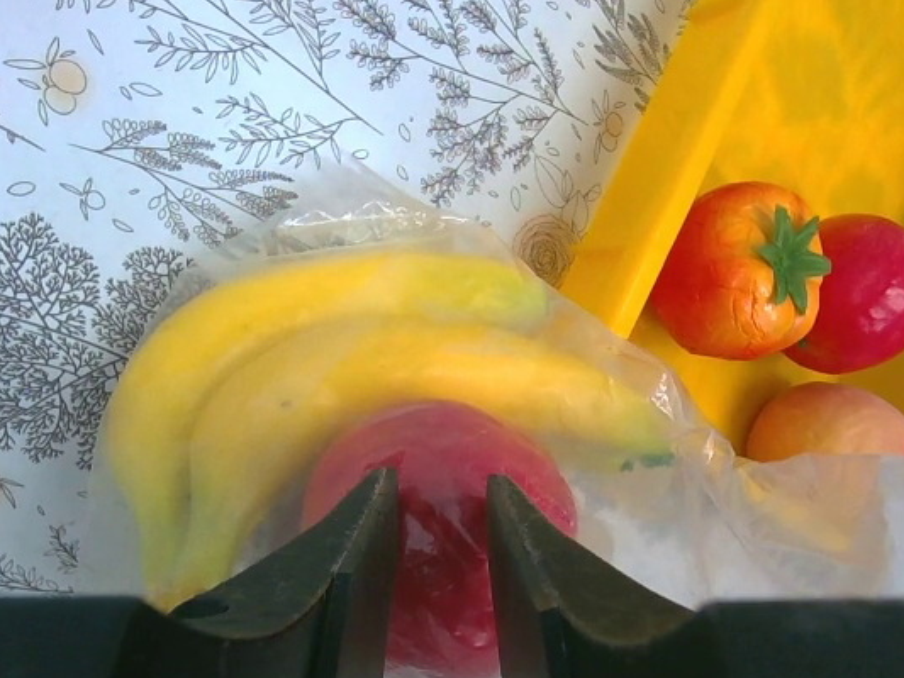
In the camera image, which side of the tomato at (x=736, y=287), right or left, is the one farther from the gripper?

right

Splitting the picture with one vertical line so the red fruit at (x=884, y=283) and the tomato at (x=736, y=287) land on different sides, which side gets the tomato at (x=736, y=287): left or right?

left

